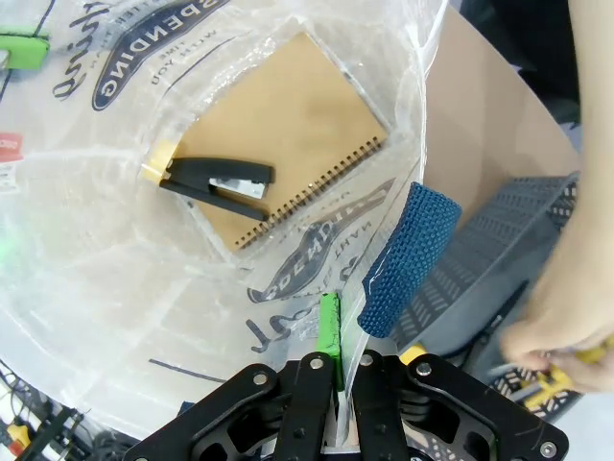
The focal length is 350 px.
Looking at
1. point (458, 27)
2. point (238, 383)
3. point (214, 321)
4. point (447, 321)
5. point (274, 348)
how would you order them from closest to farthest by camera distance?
point (238, 383) → point (274, 348) → point (214, 321) → point (458, 27) → point (447, 321)

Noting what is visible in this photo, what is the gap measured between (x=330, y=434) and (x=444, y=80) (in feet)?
1.203

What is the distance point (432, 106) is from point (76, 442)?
3.423 ft

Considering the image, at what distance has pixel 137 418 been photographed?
0.115 meters

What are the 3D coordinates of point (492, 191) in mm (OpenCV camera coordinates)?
(211, -52, 357)

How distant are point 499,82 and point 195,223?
382 mm

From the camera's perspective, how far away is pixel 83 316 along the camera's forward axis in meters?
0.157

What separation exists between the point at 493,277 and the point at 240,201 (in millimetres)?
307

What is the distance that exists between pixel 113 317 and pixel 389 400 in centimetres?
15.5

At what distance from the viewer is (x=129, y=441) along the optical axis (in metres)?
0.640

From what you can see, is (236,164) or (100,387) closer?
(100,387)

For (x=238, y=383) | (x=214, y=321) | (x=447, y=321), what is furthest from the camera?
(x=447, y=321)

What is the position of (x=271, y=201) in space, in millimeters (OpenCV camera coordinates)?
(-37, -36, 348)

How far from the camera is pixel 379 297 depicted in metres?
0.097

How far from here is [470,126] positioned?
13.49 inches

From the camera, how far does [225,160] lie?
33.0cm

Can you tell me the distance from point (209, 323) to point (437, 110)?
1.015 ft

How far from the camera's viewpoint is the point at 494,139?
0.344 meters

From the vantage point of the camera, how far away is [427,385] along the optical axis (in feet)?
0.282

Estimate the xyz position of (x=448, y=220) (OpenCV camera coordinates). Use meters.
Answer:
(0.041, -0.005, 0.096)

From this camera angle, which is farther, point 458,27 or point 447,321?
point 447,321

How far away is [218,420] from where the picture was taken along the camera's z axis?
0.261 ft

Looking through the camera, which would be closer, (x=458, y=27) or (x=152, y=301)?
(x=152, y=301)
